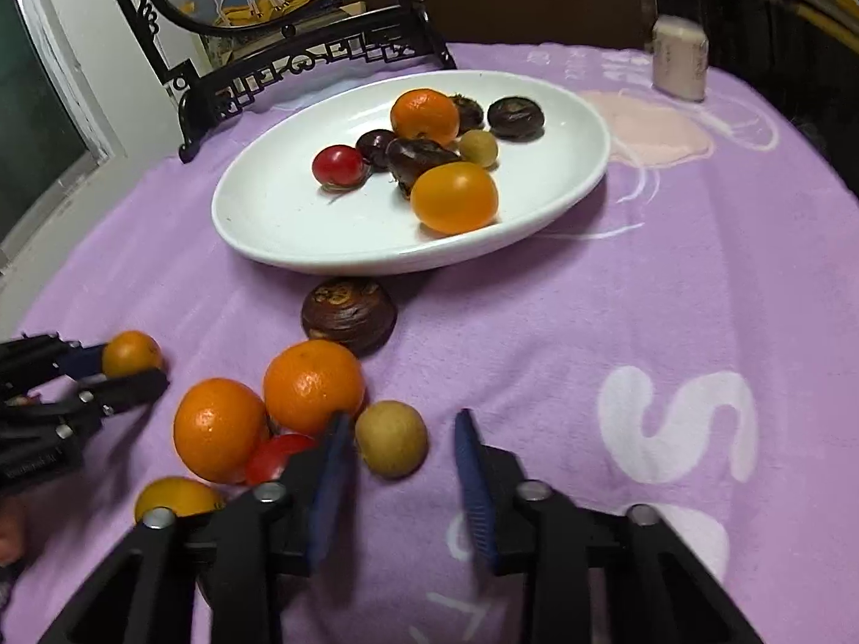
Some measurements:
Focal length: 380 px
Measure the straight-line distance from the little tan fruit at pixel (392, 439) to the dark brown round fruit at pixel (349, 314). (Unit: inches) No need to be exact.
around 2 in
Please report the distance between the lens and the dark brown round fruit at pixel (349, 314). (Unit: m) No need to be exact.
around 0.15 m
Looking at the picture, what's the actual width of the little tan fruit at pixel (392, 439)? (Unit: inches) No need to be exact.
around 1 in
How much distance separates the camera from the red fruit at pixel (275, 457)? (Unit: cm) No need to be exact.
around 11 cm
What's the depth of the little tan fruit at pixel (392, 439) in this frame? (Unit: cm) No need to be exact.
around 11 cm
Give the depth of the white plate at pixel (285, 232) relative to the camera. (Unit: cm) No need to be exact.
around 21 cm
